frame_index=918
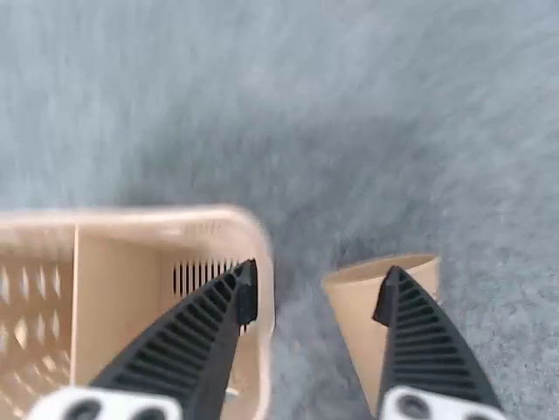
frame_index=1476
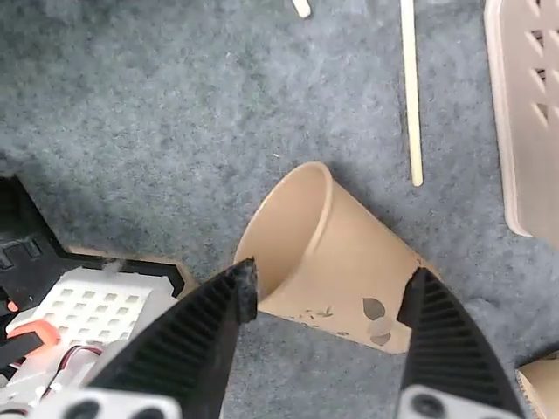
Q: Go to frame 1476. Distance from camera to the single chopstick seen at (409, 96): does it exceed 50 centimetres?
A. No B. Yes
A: A. No
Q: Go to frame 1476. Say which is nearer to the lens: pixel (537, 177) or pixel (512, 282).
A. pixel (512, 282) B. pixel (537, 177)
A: B. pixel (537, 177)
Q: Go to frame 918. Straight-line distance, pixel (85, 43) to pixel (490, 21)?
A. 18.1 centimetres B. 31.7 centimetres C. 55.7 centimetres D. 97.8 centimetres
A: B. 31.7 centimetres
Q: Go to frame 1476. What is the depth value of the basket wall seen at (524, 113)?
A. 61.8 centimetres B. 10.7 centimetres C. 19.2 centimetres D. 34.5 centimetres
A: C. 19.2 centimetres
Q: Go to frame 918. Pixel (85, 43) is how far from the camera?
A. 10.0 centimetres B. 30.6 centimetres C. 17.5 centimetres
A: B. 30.6 centimetres
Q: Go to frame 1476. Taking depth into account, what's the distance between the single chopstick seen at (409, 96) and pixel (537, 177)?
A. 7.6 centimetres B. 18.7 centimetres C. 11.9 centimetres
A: A. 7.6 centimetres
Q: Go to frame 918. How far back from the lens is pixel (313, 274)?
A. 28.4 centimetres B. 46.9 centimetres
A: A. 28.4 centimetres
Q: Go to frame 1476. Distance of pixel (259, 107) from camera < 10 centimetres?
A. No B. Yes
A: A. No
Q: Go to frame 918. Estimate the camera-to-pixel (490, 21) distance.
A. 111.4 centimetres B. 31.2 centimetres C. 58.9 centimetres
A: B. 31.2 centimetres
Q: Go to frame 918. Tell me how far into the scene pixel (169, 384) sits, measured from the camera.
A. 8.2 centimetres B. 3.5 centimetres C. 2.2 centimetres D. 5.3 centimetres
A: A. 8.2 centimetres
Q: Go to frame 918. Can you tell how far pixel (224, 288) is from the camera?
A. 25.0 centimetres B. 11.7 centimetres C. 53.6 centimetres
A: B. 11.7 centimetres
